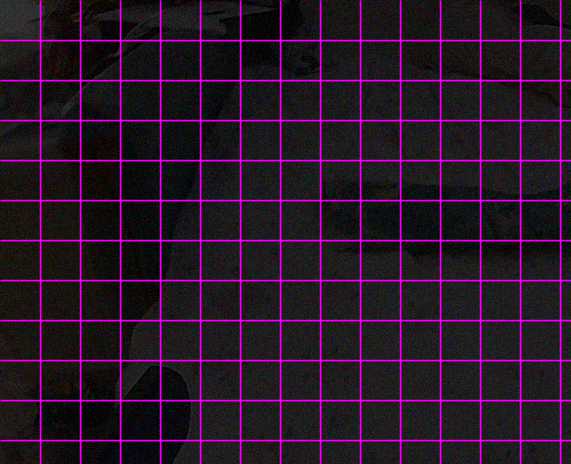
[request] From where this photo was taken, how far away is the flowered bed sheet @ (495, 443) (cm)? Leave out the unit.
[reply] 38.5
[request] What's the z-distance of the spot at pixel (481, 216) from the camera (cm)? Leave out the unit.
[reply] 60.4
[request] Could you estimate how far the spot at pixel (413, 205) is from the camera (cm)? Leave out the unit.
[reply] 63.4
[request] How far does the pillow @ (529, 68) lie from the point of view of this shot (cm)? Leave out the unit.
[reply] 116.5
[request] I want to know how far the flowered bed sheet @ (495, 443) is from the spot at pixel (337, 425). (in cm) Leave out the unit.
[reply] 13.2
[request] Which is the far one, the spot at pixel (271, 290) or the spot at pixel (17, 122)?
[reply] spot at pixel (17, 122)
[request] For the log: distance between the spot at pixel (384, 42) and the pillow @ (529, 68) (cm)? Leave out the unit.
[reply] 53.7
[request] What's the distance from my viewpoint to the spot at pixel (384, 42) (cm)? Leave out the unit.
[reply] 157.1
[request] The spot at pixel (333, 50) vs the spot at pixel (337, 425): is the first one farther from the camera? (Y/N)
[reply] Y
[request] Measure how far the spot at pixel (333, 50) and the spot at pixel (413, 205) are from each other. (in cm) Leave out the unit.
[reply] 108.8
